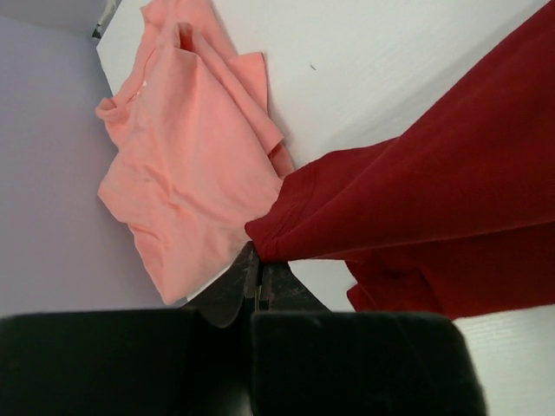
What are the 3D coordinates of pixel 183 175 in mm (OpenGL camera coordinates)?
(-98, 38, -344)

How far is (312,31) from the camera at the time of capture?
0.878ft

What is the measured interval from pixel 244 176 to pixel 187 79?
0.346ft

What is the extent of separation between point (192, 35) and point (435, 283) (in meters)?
0.292

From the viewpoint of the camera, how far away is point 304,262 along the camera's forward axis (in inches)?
11.91

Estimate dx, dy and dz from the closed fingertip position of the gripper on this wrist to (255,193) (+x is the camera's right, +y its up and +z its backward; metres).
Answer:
(-0.014, 0.032, -0.132)

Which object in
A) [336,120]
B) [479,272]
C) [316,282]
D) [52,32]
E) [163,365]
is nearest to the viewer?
[163,365]

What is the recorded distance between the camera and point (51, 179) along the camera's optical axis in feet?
1.293

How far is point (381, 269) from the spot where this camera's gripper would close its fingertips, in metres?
0.129

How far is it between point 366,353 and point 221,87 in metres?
0.298

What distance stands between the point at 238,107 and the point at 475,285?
22.4cm

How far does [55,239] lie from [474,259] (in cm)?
40.6

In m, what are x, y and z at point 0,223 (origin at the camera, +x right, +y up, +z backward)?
(-0.288, -0.011, -0.345)

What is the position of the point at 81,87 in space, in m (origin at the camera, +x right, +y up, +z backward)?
(-0.274, 0.173, -0.463)

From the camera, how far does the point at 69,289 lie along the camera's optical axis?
36.6 cm

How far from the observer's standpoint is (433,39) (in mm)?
216

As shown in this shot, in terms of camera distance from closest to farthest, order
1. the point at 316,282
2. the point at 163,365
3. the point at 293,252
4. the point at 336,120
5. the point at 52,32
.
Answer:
the point at 163,365 → the point at 293,252 → the point at 336,120 → the point at 316,282 → the point at 52,32

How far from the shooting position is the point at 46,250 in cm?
36.4

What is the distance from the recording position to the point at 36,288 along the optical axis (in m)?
0.346

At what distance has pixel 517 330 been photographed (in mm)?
208

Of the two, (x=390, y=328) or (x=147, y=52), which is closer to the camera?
(x=390, y=328)

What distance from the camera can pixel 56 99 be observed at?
434 millimetres

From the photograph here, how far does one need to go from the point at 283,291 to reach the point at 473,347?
19.9 centimetres

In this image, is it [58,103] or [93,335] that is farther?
[58,103]

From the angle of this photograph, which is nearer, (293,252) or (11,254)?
(293,252)

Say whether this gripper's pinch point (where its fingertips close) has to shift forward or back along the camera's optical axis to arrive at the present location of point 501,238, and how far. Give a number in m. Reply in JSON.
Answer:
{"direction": "forward", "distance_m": 0.050}

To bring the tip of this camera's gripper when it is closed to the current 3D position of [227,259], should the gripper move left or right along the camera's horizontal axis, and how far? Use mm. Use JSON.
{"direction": "left", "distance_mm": 46}
